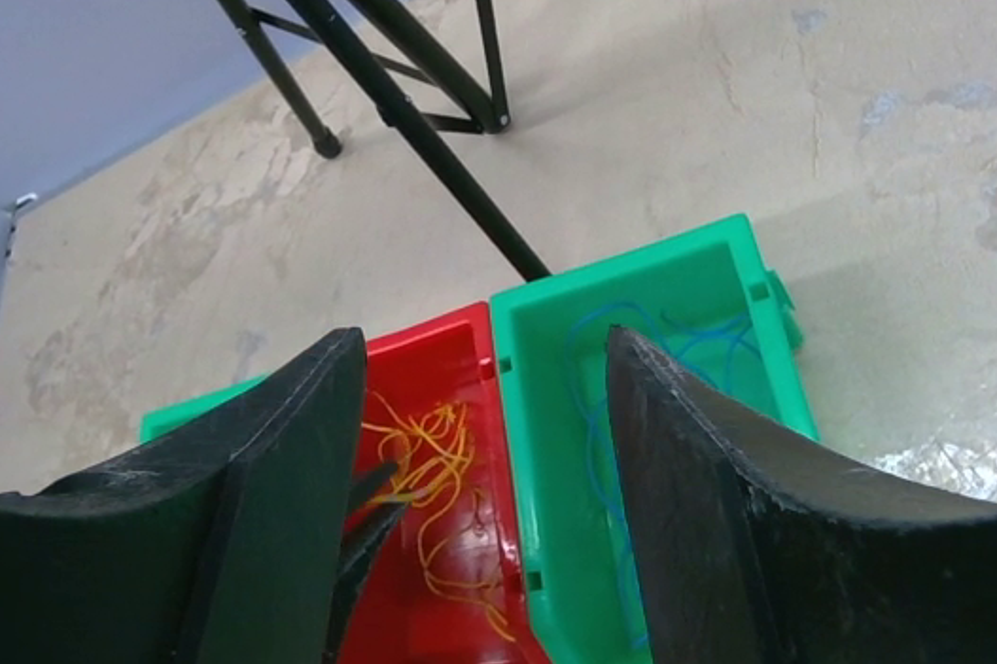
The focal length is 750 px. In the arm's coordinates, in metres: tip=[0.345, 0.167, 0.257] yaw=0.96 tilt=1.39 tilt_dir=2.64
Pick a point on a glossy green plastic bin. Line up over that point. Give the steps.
Glossy green plastic bin: pixel (697, 290)
Where the gripper would land: (769, 508)
Gap right in the picture ≈ -0.005 m
Gap up in the picture ≈ 0.087 m
Picture right, in the arm's axes = (cos(yaw), sin(yaw)) = (cos(0.96), sin(0.96)) = (0.574, 0.819)
Picture up, in the arm's axes = (-sin(yaw), cos(yaw)) = (-0.819, 0.574)
Move = gap right × picture right + gap up × picture up = -0.005 × (0.574, 0.819) + 0.087 × (-0.819, 0.574) = (-0.074, 0.046) m
Goal = tip + move = (0.345, 0.167) + (-0.074, 0.046) = (0.271, 0.213) m
Length of the move = √((-0.074)² + 0.046²) = 0.087 m
Lined up before moving (within 0.02 m)? 0.087 ≥ 0.02, so no
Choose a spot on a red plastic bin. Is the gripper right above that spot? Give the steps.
Red plastic bin: pixel (417, 642)
Where the gripper would land: (769, 508)
Gap right in the picture ≈ -0.186 m
Gap up in the picture ≈ -0.052 m
Picture right, in the arm's axes = (cos(yaw), sin(yaw)) = (cos(0.96), sin(0.96)) = (0.574, 0.819)
Picture up, in the arm's axes = (-sin(yaw), cos(yaw)) = (-0.819, 0.574)
Move = gap right × picture right + gap up × picture up = -0.186 × (0.574, 0.819) + (-0.052) × (-0.819, 0.574) = (-0.064, -0.182) m
Goal = tip + move = (0.345, 0.167) + (-0.064, -0.182) = (0.281, -0.015) m
Length of the move = √((-0.064)² + (-0.182)²) = 0.193 m
Lined up (within 0.02 m)? 0.193 ≥ 0.02, so no
